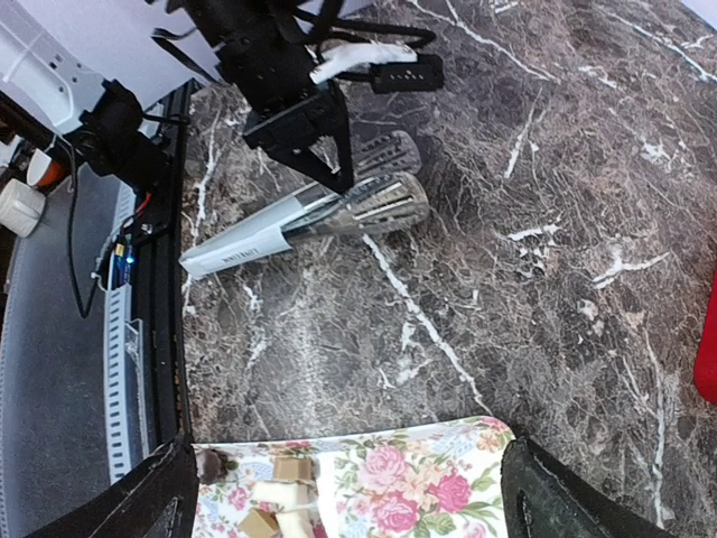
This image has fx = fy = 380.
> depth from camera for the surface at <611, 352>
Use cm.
21.0cm
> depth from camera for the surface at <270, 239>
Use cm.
29.9cm
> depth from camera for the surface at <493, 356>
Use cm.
24.1cm
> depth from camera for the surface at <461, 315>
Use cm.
26.0cm
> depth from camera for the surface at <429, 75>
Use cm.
24.2cm
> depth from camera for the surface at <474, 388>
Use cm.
23.7cm
